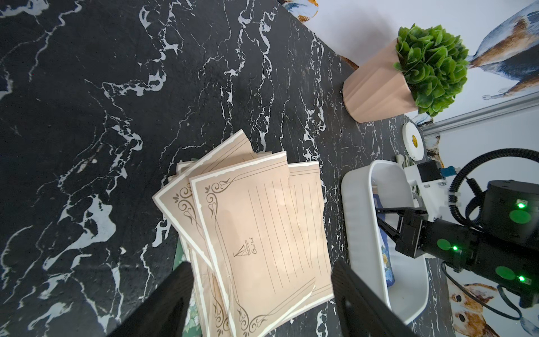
Prompt: How far should you strafe to line up with the stationery paper at (242, 195) (inches)? Spell it out.
Response: one inch left

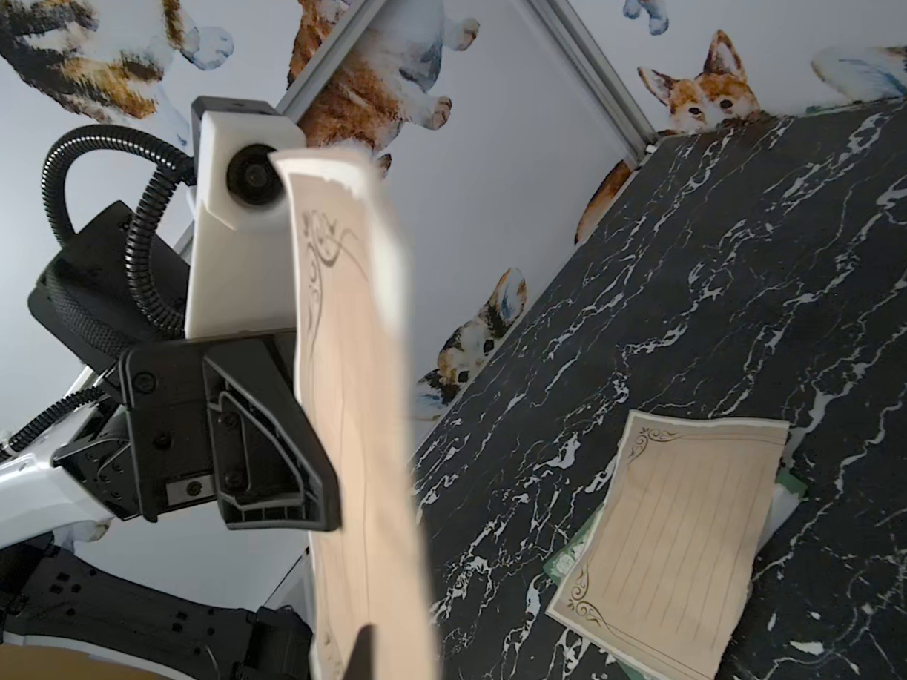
Prompt: How far should you strafe to line up with the tan ruled stationery paper at (650, 594) (inches)? Spell it out.
Response: seven inches right

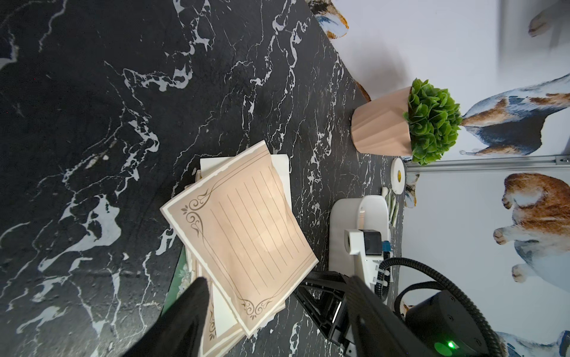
Prompt: How far should you strafe to line up with the tan ruled stationery paper at (230, 217) (inches)? Spell it out.
Response: two inches left

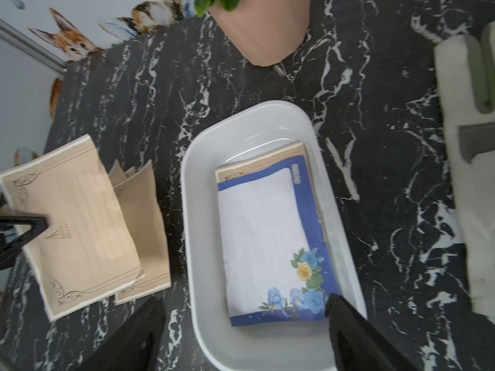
Prompt: How far should you strafe to line up with the tan ruled sheet at (82, 257) (inches)? Spell it out.
Response: eight inches left

